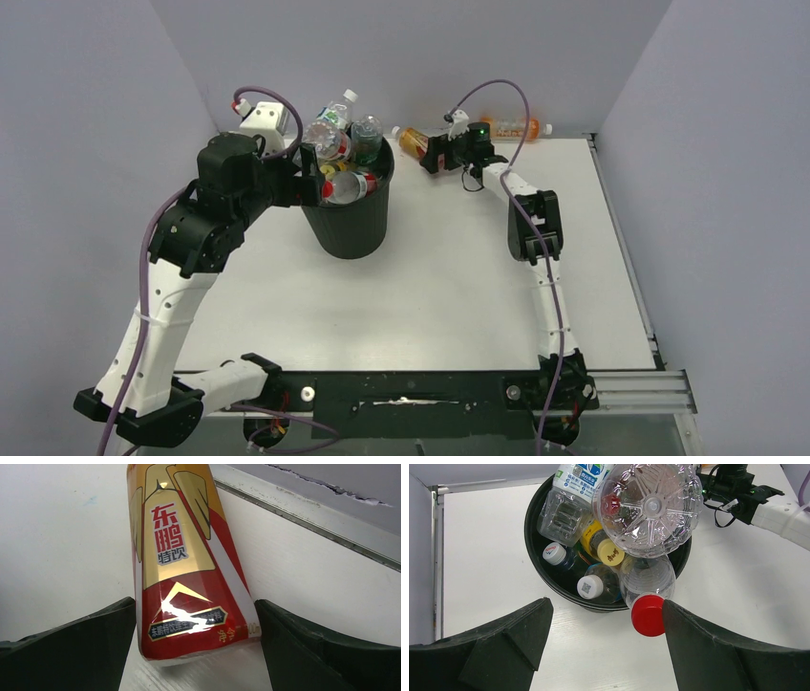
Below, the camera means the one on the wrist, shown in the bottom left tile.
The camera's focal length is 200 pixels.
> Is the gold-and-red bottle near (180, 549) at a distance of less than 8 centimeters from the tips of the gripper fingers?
Yes
